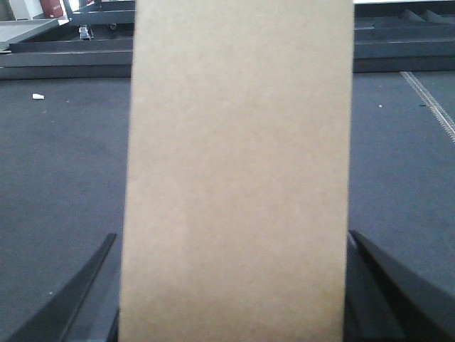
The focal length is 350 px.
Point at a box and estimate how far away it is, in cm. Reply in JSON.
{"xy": [239, 142], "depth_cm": 8.6}
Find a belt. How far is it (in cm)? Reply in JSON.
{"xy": [64, 157], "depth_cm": 72.2}
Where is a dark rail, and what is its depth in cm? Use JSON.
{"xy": [64, 61], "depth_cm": 105.7}
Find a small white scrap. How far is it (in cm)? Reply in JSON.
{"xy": [38, 96], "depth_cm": 98.1}
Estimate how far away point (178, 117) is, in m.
0.087
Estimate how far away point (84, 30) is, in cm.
151.5
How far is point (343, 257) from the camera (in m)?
0.085
